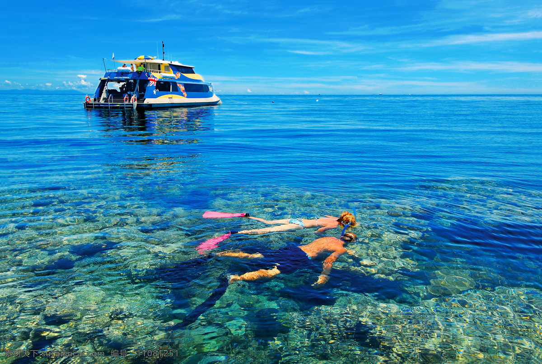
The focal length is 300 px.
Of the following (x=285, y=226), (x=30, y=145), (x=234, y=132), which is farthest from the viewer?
(x=234, y=132)

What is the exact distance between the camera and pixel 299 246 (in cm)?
579

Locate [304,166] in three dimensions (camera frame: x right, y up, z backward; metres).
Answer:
(1.43, 0.66, -12.97)

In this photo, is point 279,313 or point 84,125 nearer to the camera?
point 279,313

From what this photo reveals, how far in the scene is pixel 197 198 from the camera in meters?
8.44

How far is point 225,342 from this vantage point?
351 centimetres

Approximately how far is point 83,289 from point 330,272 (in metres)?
3.77

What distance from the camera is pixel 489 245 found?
6.13m

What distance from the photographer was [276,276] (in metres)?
4.89

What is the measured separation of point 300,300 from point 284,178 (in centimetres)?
685

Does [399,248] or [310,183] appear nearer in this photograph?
[399,248]

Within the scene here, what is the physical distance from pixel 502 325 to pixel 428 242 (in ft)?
7.59

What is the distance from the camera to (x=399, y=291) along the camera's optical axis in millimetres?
4621

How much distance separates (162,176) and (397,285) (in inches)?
331

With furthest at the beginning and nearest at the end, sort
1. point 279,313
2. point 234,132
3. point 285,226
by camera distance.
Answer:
point 234,132 > point 285,226 > point 279,313

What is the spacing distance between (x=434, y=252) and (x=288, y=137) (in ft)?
56.5

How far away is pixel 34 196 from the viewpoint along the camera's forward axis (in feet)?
26.2

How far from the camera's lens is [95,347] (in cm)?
332

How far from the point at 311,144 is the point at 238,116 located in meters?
23.1

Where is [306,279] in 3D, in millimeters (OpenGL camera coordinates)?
(562, -1568, -4832)

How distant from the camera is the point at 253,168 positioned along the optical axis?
12320mm

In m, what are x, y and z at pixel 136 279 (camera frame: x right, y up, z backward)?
(-2.08, -1.50, -4.64)
